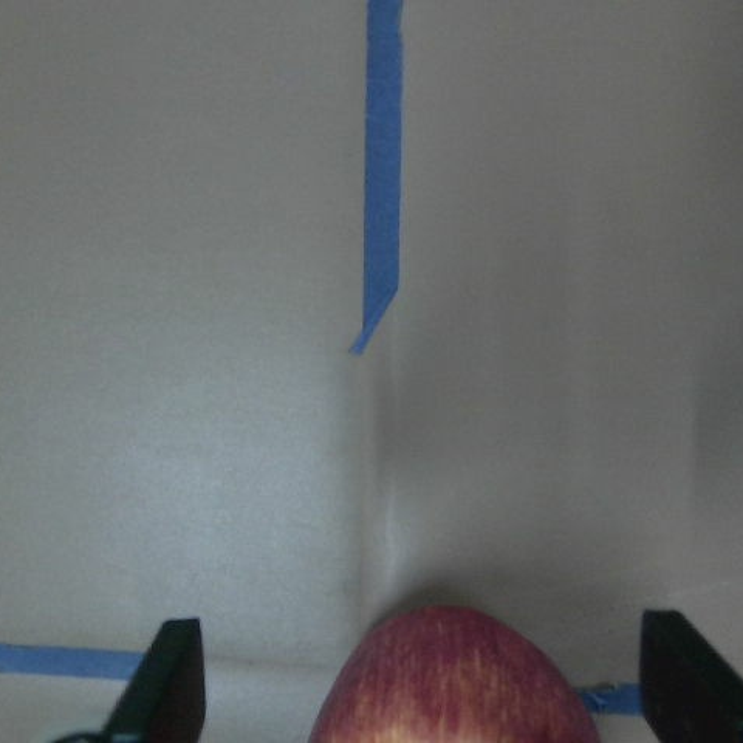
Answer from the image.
Q: Relative to the gripper, how far over to the left or right is the red apple located at (441, 674)?
A: 0.3 inches right.
Q: What is the up/down distance the TCP must travel in the tool frame to align with the red apple located at (441, 674)?
A: 0.6 inches down.
Q: how much further forward from the gripper tips to the red apple located at (441, 674)
A: 0.4 inches.
